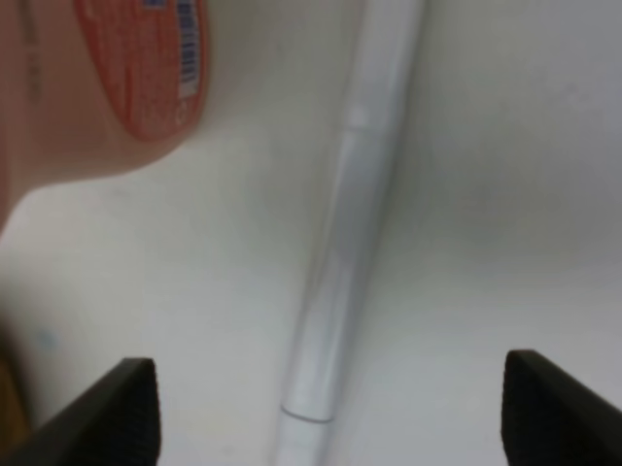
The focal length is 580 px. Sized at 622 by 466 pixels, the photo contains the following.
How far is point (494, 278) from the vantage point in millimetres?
168

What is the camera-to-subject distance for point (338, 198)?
16.3 centimetres

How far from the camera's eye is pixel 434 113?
0.506 ft

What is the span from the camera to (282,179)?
16.3 centimetres

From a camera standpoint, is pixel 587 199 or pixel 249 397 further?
pixel 249 397

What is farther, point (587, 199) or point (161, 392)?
point (161, 392)

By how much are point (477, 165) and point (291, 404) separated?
3.68 inches

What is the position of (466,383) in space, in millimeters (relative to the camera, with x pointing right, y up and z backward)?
(48, -45, -180)

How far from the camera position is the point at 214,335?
18.2 centimetres

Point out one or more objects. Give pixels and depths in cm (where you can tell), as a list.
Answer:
- marker (355, 223): 16.5 cm
- pink spray bottle (108, 87)

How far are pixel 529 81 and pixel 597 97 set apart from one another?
0.017 metres

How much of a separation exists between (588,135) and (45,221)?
0.152m

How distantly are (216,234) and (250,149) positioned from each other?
0.027 m

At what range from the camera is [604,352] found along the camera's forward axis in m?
0.173

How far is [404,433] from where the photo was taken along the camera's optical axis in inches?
7.42

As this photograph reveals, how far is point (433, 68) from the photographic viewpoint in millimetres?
150

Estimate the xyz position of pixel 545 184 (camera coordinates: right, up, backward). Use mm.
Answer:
(63, 14, -158)
